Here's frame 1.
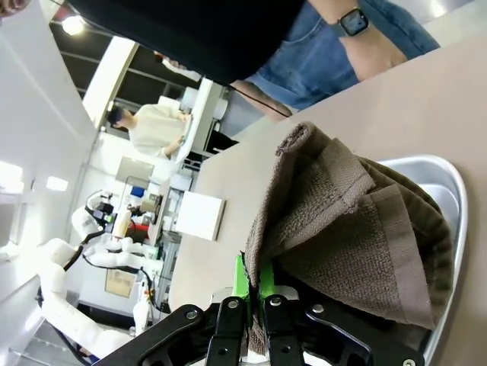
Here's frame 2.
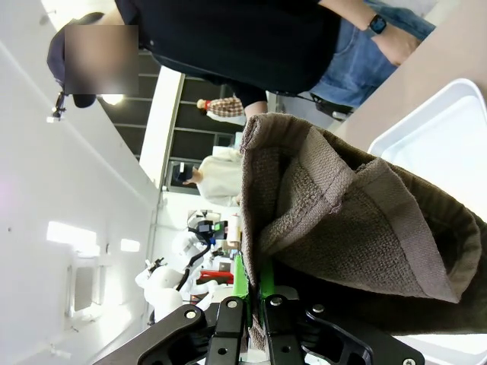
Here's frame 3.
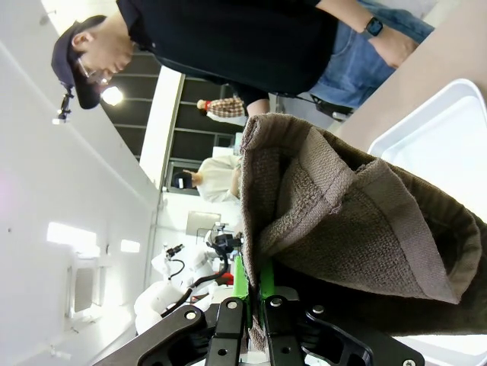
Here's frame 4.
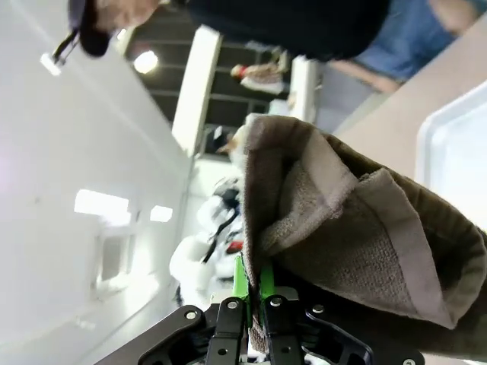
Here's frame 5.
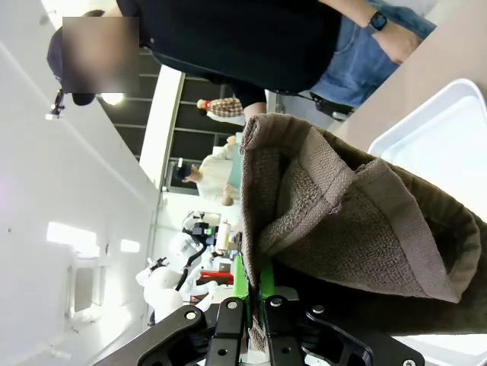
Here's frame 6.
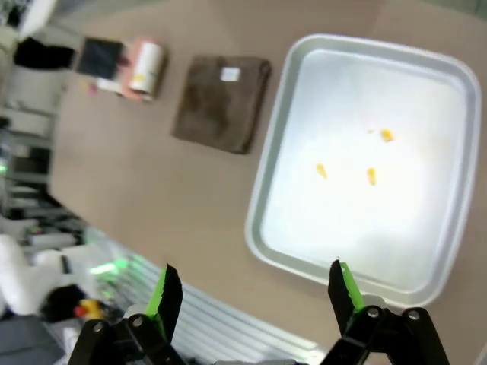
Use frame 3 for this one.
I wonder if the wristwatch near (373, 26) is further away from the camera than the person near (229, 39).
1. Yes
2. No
2. No
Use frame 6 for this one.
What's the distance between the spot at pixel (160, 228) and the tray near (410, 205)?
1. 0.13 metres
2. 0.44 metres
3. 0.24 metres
2. 0.44 metres
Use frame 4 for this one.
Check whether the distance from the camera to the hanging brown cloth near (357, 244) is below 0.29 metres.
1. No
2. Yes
2. Yes
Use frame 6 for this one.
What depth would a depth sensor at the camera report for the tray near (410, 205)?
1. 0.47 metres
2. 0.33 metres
2. 0.33 metres
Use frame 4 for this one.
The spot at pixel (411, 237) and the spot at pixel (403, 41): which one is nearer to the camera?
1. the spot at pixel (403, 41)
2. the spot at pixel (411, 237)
2. the spot at pixel (411, 237)
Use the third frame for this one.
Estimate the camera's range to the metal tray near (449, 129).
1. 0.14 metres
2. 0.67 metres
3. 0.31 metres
3. 0.31 metres
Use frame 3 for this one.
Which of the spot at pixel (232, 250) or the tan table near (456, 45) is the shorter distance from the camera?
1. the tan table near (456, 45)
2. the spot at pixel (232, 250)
1. the tan table near (456, 45)
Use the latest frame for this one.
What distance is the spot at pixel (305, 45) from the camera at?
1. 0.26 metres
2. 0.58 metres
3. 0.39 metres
3. 0.39 metres
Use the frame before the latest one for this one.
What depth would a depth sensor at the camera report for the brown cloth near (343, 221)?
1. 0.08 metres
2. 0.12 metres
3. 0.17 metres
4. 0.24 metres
2. 0.12 metres
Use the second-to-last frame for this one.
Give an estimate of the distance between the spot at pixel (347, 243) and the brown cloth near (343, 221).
0.01 metres.
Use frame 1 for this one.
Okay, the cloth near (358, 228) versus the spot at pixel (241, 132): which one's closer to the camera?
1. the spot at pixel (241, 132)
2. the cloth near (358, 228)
2. the cloth near (358, 228)
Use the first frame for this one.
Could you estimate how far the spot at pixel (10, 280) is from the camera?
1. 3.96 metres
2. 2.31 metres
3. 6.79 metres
2. 2.31 metres
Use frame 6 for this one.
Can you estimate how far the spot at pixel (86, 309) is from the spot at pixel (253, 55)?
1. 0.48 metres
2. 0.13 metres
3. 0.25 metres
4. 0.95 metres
4. 0.95 metres
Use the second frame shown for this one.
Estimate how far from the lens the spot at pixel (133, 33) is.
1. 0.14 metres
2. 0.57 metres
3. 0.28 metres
2. 0.57 metres
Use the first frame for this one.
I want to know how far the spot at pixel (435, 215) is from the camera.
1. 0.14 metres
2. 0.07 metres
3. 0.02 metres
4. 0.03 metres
1. 0.14 metres
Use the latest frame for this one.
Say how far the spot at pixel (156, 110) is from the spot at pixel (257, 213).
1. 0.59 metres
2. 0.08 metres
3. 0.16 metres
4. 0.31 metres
4. 0.31 metres
